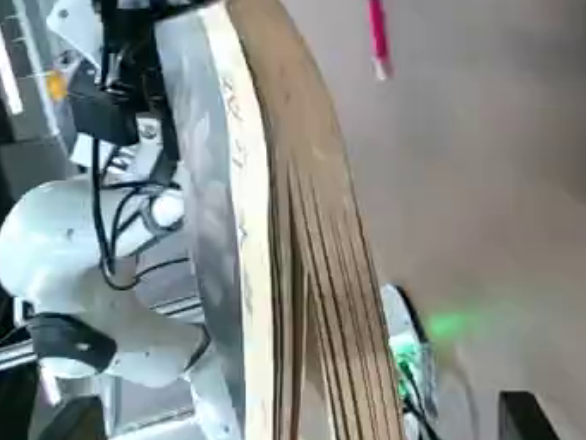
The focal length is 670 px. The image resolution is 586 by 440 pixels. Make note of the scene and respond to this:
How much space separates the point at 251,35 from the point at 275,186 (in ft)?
0.146

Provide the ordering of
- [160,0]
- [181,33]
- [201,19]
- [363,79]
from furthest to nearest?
[363,79] > [160,0] > [181,33] > [201,19]

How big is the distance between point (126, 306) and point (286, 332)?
79.7 cm

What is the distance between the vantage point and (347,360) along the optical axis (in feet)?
0.645

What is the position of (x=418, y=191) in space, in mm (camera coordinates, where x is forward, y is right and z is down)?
(1004, 192, -44)

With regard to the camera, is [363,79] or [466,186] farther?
[363,79]

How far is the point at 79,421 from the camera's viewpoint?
0.137 metres

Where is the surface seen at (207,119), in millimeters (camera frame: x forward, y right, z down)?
(263, -33, -40)

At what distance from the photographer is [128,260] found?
0.924 m

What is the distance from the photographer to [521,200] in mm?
701

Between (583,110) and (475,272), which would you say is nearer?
(583,110)

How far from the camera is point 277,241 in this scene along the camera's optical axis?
0.190 m

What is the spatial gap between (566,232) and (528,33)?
0.197 metres

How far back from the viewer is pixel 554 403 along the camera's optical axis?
0.751 meters

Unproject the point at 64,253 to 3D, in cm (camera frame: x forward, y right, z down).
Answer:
(80.8, -26.6, 3.7)

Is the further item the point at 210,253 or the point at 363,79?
the point at 363,79

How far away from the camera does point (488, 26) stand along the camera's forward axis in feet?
2.204

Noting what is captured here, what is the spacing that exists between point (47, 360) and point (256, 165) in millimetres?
769

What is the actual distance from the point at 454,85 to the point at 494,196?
0.144 m

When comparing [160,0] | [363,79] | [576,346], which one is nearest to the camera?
[160,0]

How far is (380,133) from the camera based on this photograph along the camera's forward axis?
3.637 ft

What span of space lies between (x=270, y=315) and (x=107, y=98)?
0.338 meters

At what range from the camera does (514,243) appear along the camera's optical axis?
2.445 ft
